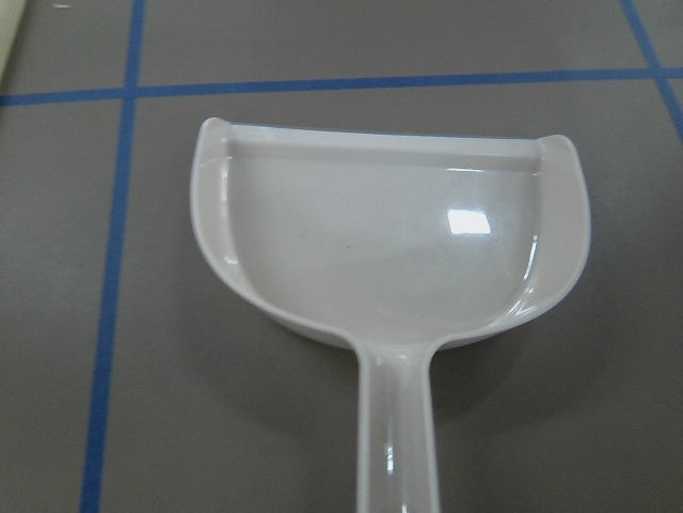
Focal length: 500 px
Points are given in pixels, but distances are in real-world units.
**Can you estimate how far the spot at pixel (555, 232) is from the spot at pixel (650, 283)? Round it.**
6 cm.

**The spot at pixel (144, 98) nearer to the lens than the spot at pixel (285, 301)? Answer yes or no.**
No.

**The spot at pixel (423, 275) from the spot at pixel (285, 301), distance? Round it.**
9 cm.

**how far is the spot at pixel (282, 385) from the spot at pixel (144, 98) in real life
Round it.**
23 cm.

**How far into the scene is the spot at pixel (423, 275), counting from the camera? Round it.**
30 cm.

**Can you tell how far the spot at pixel (255, 327) is from the camera? Round it.**
29 cm.

